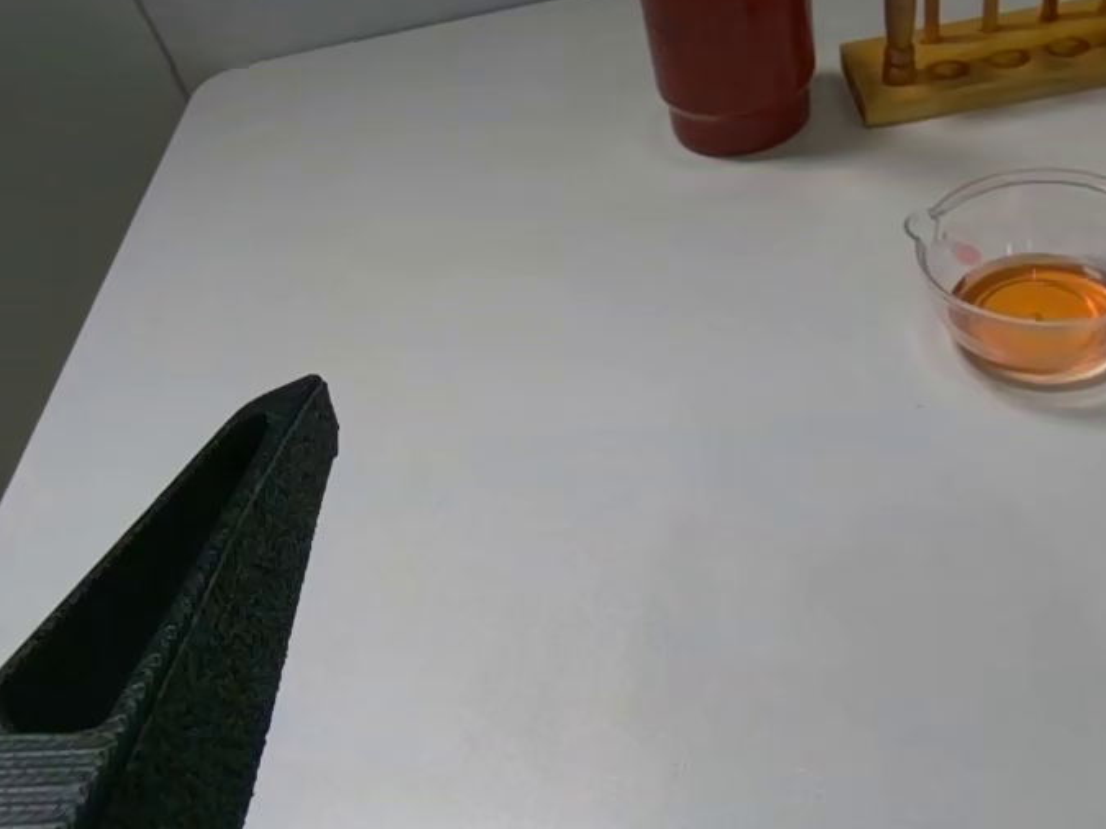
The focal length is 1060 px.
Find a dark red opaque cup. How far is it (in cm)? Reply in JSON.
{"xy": [729, 25], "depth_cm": 46.4}
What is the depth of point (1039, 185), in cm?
41.9
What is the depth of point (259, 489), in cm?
10.0
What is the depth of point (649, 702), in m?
0.317
